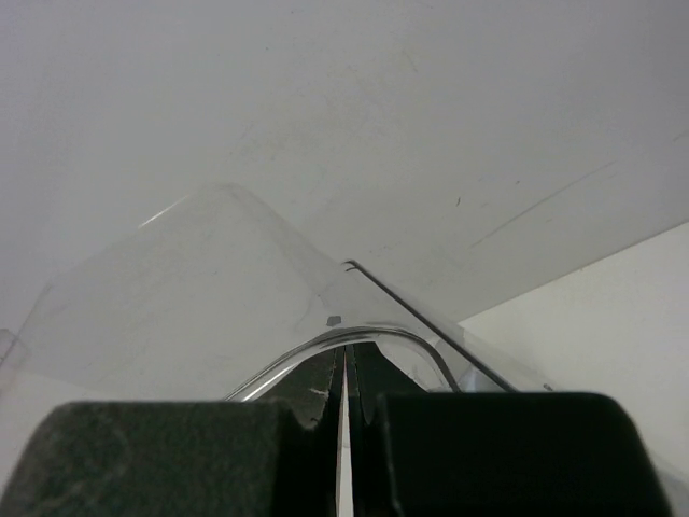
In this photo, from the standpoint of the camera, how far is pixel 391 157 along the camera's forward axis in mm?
429

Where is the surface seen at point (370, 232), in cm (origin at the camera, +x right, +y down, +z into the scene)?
(2.6, -3.6, 51.4)

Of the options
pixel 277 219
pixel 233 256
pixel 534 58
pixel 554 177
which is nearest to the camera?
pixel 534 58

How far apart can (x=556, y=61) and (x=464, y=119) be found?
85 millimetres

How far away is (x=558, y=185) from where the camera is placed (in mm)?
447

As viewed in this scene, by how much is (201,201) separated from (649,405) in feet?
1.714

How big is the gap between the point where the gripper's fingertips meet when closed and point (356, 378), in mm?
57

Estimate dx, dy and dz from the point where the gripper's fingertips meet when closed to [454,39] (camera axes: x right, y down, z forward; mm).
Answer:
(87, -203, 192)

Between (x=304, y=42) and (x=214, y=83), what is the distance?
0.090 m

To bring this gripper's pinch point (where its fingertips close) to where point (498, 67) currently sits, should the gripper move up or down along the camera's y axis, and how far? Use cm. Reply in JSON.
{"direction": "up", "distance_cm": 18.7}

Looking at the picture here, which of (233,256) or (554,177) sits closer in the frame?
(554,177)

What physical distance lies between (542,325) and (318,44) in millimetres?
442

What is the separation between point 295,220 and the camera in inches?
19.81

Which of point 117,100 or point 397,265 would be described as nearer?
point 117,100

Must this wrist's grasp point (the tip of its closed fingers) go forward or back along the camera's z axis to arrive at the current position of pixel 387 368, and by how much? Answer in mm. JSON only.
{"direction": "back", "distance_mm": 51}

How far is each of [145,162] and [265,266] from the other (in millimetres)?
192

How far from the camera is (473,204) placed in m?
0.472

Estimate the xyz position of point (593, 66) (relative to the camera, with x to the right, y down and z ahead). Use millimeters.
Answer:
(205, -164, 351)

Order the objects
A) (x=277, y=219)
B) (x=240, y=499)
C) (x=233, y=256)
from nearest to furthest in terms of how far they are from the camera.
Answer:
(x=240, y=499), (x=277, y=219), (x=233, y=256)

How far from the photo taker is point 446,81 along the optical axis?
1.203 feet

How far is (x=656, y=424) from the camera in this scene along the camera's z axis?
1.360 feet

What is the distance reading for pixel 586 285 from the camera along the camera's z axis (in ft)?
1.768

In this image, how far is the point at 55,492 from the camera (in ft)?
0.099

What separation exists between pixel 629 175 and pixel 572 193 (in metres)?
0.055

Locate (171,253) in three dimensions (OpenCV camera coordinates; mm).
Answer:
(-230, -10, 544)

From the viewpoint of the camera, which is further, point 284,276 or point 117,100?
point 284,276

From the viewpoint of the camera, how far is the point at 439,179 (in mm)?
447
